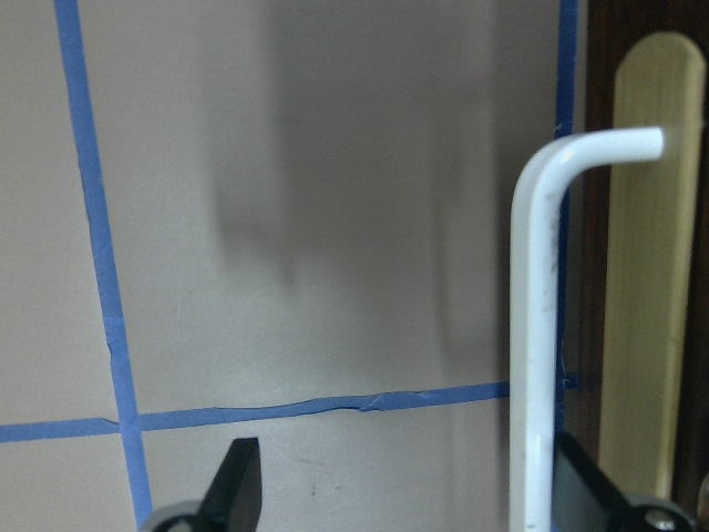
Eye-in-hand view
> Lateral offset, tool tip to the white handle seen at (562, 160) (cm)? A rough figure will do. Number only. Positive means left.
-5
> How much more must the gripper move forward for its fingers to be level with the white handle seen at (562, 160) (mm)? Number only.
11
